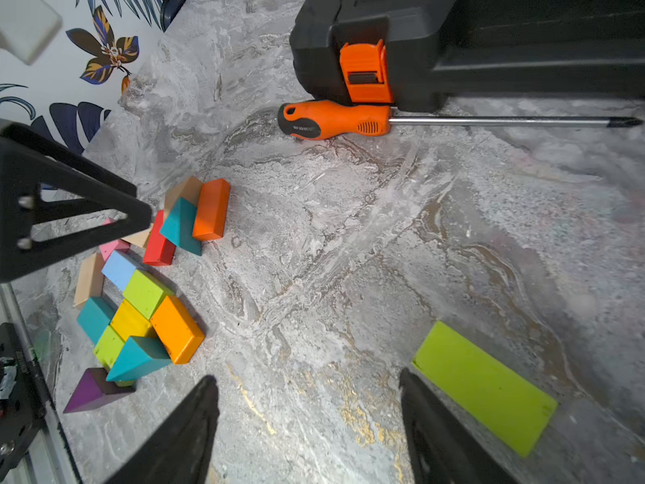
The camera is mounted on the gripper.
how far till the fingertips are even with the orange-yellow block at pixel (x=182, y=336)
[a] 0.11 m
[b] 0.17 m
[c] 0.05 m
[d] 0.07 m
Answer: a
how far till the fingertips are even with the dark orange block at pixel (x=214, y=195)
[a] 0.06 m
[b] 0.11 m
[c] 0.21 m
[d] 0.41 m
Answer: c
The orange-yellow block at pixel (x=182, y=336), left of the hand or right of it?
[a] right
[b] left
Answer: b
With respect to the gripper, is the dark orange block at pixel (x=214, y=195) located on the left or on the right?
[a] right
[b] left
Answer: b
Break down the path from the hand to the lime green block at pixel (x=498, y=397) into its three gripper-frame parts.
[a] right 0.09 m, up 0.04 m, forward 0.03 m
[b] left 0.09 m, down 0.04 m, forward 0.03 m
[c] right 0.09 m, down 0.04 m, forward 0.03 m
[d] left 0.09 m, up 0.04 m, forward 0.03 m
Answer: c
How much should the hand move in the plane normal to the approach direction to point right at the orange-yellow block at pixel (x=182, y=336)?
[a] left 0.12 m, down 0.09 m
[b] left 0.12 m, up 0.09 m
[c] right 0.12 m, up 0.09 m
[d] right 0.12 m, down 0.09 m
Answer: a
